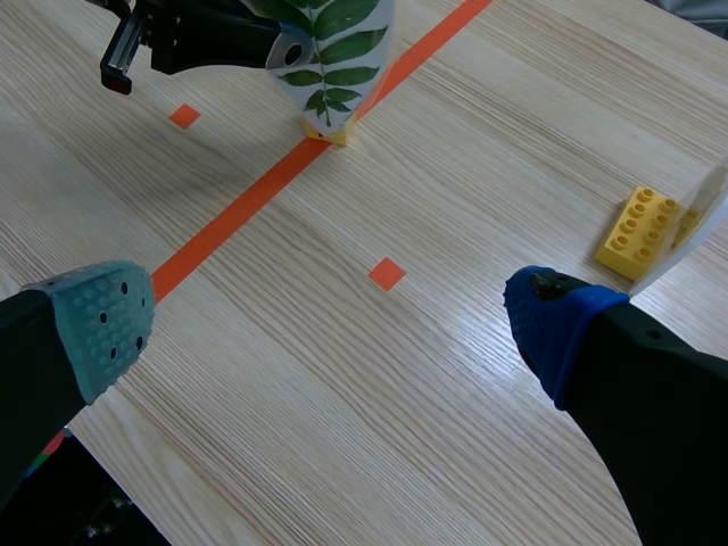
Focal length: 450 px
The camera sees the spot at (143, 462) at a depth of 267 mm.
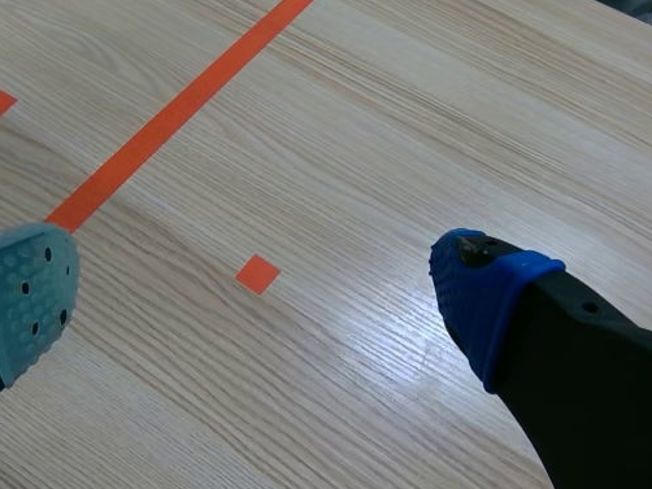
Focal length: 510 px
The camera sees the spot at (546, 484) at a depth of 274 mm.
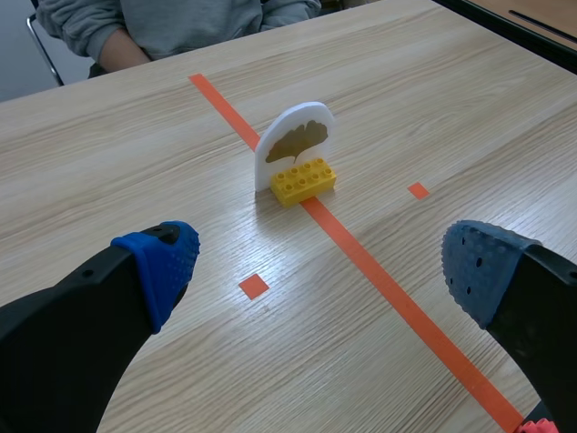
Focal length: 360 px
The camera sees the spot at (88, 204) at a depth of 368 mm.
